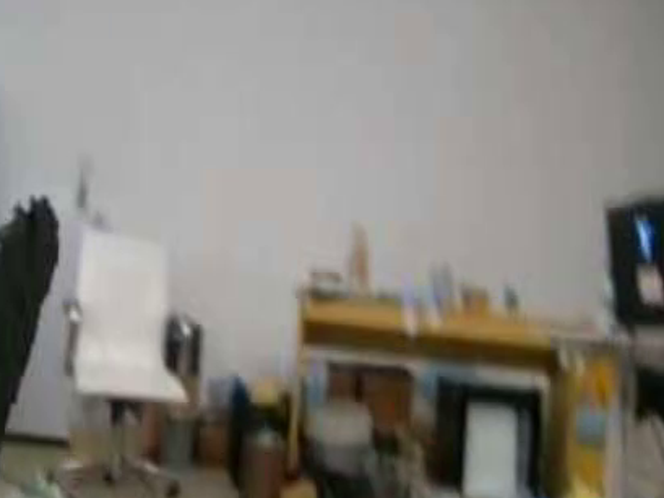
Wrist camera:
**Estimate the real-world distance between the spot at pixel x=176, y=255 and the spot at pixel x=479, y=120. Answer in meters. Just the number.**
1.960

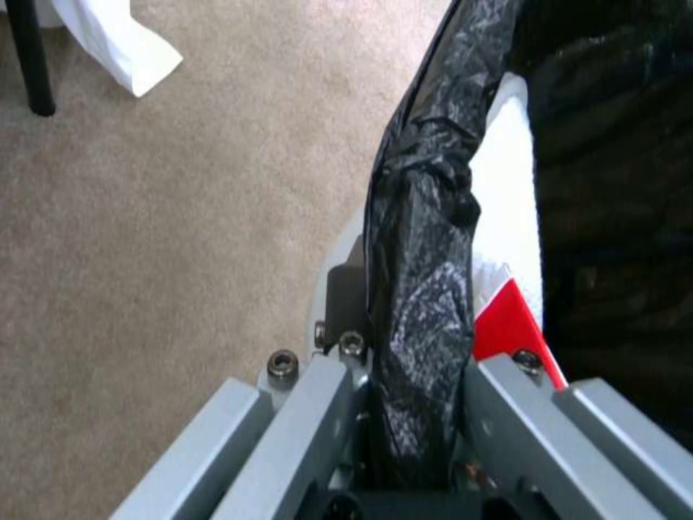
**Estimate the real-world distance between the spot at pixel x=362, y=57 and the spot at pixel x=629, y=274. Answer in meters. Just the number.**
0.746

